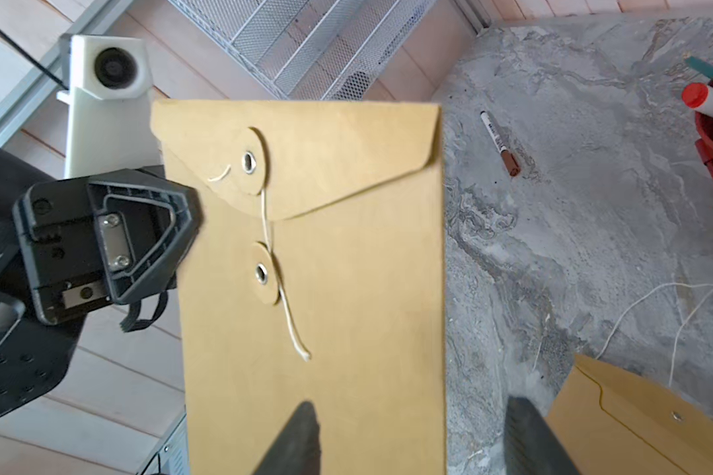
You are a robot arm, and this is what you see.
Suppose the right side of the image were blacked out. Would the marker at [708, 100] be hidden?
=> yes
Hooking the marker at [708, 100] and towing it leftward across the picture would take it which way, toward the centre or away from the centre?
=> toward the centre
